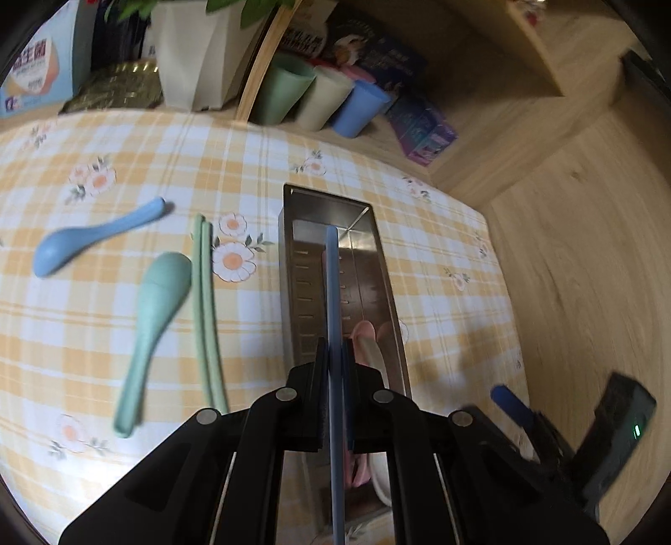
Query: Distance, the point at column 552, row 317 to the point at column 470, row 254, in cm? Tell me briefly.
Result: I'd say 21.9 centimetres.
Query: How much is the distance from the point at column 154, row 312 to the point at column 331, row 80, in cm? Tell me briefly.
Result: They're about 39.9 centimetres apart.
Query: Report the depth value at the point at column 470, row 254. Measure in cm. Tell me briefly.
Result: That's 42.0 centimetres.
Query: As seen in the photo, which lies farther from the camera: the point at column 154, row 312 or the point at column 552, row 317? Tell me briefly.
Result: The more distant is the point at column 552, row 317.
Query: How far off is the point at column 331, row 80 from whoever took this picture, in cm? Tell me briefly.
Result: Estimated at 32.2 centimetres.
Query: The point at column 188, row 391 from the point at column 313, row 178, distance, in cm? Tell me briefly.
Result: Approximately 26.3 centimetres.
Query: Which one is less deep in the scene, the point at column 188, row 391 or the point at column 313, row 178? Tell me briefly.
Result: The point at column 188, row 391 is the nearer one.
